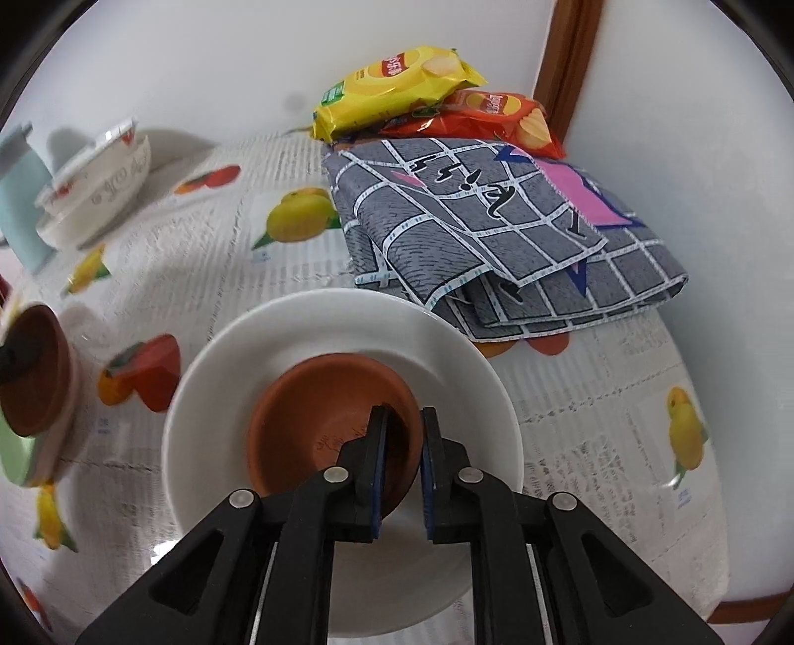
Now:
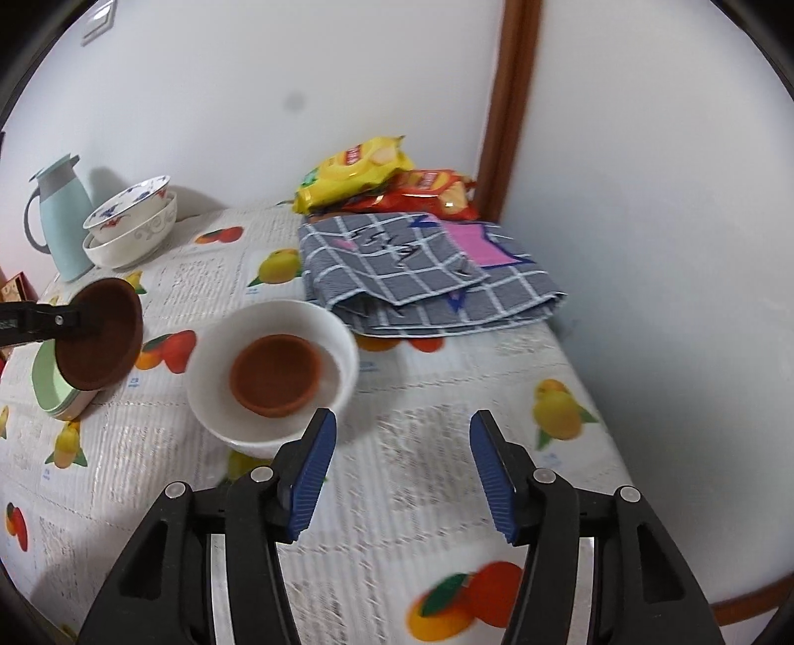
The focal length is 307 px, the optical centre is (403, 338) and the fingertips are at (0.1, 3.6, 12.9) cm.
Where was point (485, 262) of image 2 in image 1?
[595, 219]
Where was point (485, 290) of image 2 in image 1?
[605, 261]
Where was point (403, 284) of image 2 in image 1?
[512, 247]
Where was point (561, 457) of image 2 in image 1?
[691, 493]
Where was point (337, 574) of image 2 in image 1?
out of view
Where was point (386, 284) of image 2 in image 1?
[490, 247]
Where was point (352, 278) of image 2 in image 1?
[460, 242]
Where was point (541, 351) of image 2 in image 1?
[661, 346]
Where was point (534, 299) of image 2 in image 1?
[664, 281]
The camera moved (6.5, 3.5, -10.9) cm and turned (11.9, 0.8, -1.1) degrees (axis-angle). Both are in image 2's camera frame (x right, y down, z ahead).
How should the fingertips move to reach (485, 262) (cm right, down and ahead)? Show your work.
In image 1: (595, 219)
Lens distortion: too large to triangulate
Estimated depth ≈ 33.0 cm
Right of the camera ≈ 9.3 cm
Down from the camera ≈ -8.6 cm
From the fingertips = (right, down, depth) - fingertips = (9.3, -8.6, 33.0) - (0.1, 3.6, 12.9) = (9.2, -12.2, 20.1) cm
Is that point where the fingertips would close? no
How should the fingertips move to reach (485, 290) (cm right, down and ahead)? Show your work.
In image 1: (605, 261)
Lens distortion: too large to triangulate
Estimated depth ≈ 30.8 cm
Right of the camera ≈ 8.5 cm
Down from the camera ≈ -5.0 cm
From the fingertips = (right, down, depth) - fingertips = (8.5, -5.0, 30.8) - (0.1, 3.6, 12.9) = (8.4, -8.6, 17.9) cm
Is that point where the fingertips would close? no
